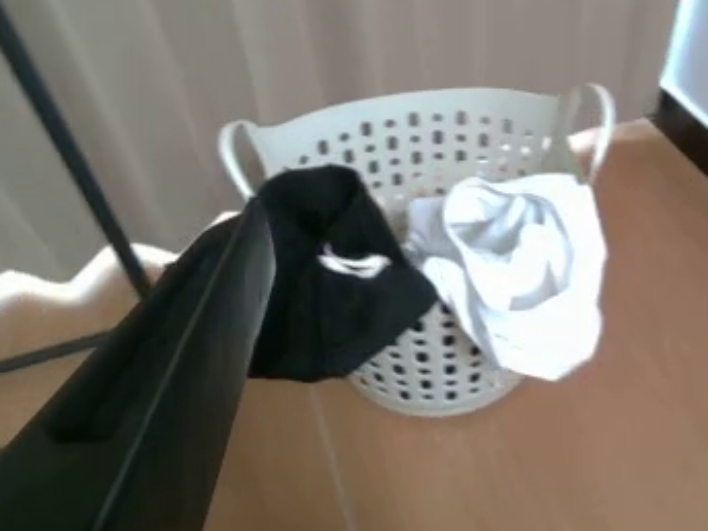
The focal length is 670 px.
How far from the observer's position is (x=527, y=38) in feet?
3.70

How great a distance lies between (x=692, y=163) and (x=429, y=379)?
2.643 feet

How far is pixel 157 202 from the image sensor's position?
1.16 metres

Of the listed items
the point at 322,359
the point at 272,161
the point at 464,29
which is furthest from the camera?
the point at 464,29

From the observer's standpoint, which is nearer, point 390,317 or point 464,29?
point 390,317

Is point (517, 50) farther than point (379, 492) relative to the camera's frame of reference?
Yes

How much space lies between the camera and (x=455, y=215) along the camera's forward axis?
0.73 metres

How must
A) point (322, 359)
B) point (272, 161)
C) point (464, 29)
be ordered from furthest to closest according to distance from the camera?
point (464, 29) > point (272, 161) > point (322, 359)

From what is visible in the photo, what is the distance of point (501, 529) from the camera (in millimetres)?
831

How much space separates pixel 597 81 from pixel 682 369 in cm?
59.1

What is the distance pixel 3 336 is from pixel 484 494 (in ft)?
2.68

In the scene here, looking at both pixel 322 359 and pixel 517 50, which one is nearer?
pixel 322 359

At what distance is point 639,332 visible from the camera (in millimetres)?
1004

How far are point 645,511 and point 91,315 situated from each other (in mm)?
914

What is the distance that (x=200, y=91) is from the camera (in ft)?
3.59

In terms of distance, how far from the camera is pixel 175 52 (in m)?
1.05

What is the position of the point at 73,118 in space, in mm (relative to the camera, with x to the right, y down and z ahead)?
(-399, -214, 1050)

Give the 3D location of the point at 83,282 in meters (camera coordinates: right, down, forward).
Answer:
(-0.454, 0.029, 1.244)

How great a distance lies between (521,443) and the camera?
2.974 feet

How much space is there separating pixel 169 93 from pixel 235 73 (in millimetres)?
113

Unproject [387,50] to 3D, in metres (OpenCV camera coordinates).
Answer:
(0.057, -0.344, 1.075)

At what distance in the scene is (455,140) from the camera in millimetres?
997

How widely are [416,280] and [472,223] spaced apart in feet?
0.35
